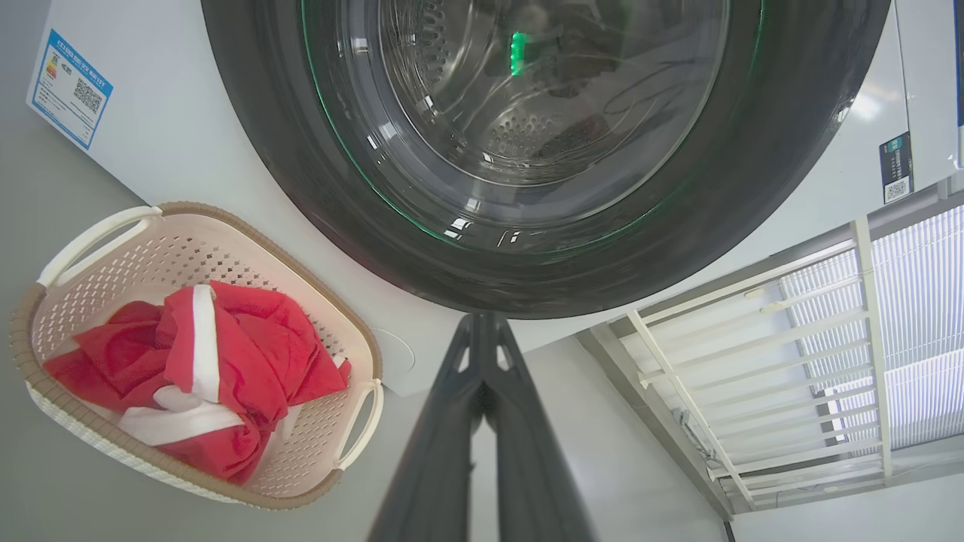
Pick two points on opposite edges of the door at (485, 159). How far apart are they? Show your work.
Physical span ≈ 49.1 cm
Opposite edges: (261, 159), (817, 159)
Span in pixels = 817 - 261 = 556 px
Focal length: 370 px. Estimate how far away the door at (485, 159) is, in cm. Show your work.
Distance = focal length × physical span / span in pixels = 370 × 49.1 / 556 = 32.7 cm
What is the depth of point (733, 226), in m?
0.33
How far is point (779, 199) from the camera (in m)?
0.30
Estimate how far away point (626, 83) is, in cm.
34.3
